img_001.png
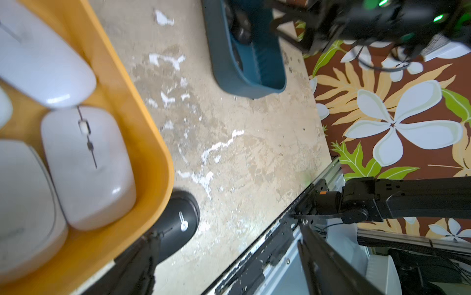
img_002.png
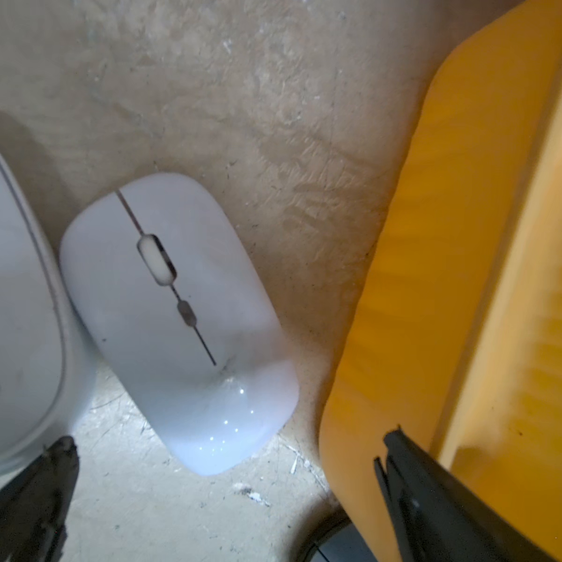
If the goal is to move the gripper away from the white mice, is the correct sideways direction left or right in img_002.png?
right
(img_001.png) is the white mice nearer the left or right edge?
left
